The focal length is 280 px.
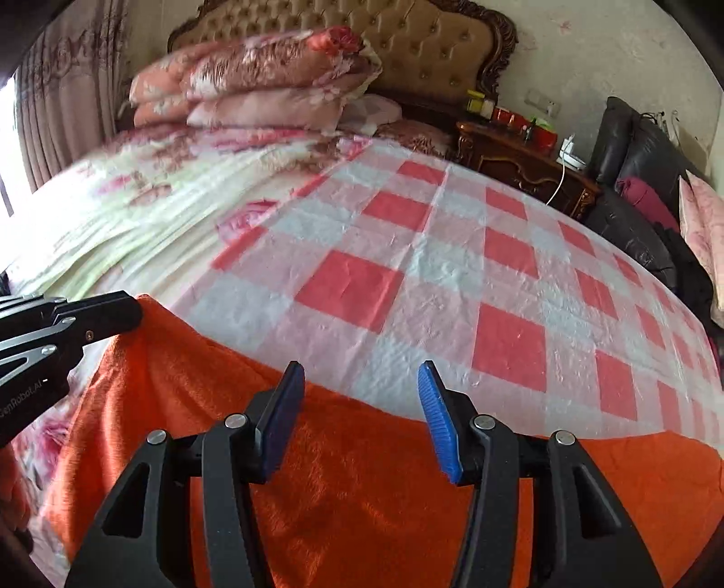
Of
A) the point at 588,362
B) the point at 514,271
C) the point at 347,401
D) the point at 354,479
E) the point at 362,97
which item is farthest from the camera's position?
the point at 362,97

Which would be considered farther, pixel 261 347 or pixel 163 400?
pixel 261 347

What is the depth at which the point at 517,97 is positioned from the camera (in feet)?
2.80

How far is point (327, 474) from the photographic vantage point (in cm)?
9.7

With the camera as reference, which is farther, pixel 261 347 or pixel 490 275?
pixel 490 275

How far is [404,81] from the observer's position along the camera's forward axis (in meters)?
0.93

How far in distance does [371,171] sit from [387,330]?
0.708 ft

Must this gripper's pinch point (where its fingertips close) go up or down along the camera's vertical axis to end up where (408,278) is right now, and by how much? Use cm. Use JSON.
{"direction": "up", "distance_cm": 5.1}

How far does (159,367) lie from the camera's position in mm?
115

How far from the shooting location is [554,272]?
0.22m

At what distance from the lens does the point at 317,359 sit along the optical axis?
0.14 metres

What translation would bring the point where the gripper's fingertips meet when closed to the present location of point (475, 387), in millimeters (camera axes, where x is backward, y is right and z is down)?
(-11, 61, 12)

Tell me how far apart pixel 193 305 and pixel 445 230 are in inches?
8.17

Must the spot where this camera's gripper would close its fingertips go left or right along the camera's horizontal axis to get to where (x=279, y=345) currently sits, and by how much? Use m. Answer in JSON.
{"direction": "left", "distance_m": 0.047}

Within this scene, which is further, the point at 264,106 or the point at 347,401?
the point at 264,106

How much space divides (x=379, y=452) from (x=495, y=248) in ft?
0.66

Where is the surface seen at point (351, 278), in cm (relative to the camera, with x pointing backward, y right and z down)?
(-18.2, -0.8, -1.4)

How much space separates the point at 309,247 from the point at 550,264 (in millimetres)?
225

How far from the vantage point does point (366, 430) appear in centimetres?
11.2

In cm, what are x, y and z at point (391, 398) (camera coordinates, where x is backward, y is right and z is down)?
(-13.3, 1.4, 4.9)

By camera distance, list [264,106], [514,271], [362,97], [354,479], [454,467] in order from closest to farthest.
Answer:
1. [454,467]
2. [354,479]
3. [514,271]
4. [264,106]
5. [362,97]

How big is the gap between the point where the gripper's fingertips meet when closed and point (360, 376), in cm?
1.0

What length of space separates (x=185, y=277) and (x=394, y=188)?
29.0cm

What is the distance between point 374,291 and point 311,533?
14.1 cm

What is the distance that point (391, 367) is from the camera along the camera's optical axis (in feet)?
0.47

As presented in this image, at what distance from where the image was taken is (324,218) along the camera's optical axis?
0.23 metres

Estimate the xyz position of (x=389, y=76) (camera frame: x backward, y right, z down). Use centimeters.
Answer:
(-93.5, 11.5, -98.6)
